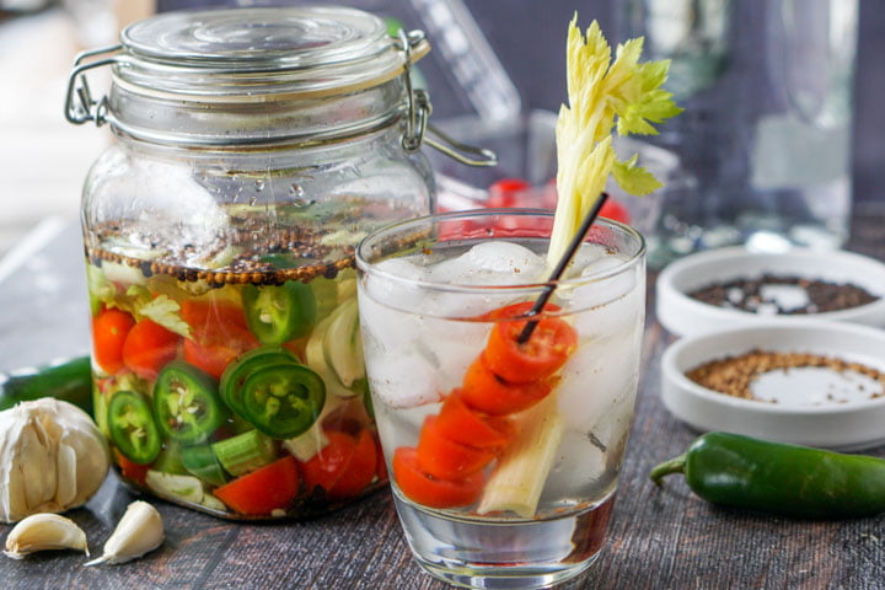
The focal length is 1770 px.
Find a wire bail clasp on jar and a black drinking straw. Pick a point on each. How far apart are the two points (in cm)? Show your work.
Wire bail clasp on jar: at (424, 113), depth: about 62.5 cm
Black drinking straw: at (561, 268), depth: about 52.4 cm
Offset across the image: about 7.0 cm
Depth offset = 62.5 - 52.4 = 10.1 cm
Straight-line distance = sqrt(offset across the image^2 + depth offset^2) = sqrt(7.0^2 + 10.1^2) = 12.3 cm
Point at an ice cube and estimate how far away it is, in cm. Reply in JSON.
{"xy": [491, 266], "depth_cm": 55.7}
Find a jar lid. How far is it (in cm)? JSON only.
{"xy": [262, 53], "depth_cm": 56.9}
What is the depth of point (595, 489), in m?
0.549
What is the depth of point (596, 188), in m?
0.536
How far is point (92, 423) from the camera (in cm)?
62.0
